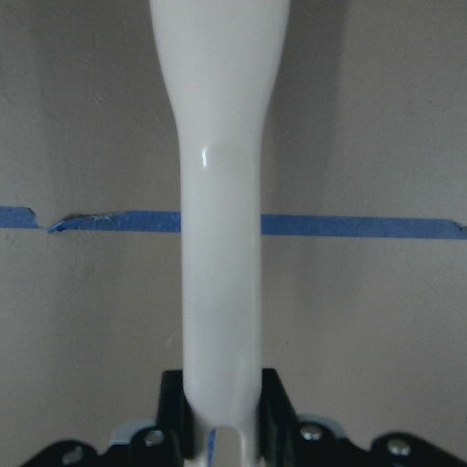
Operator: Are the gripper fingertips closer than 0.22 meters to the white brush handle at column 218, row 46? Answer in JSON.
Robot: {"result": true}
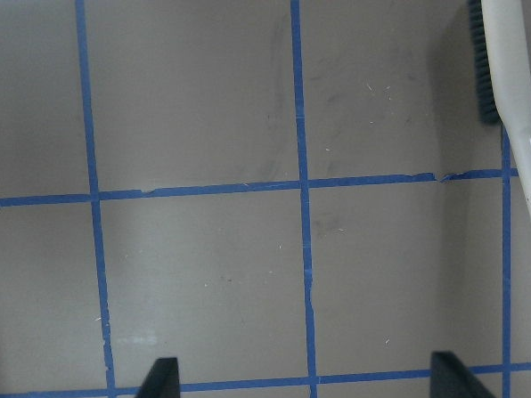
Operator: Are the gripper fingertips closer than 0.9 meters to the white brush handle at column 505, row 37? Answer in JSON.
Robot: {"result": true}
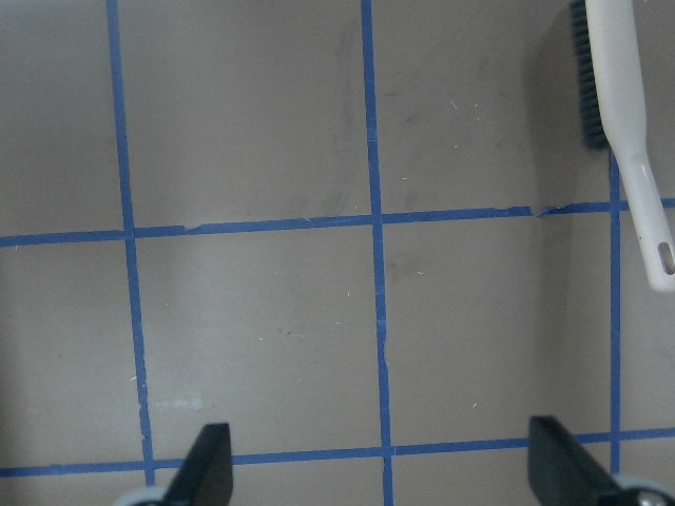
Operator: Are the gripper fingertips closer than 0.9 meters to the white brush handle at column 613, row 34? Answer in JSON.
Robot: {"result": true}
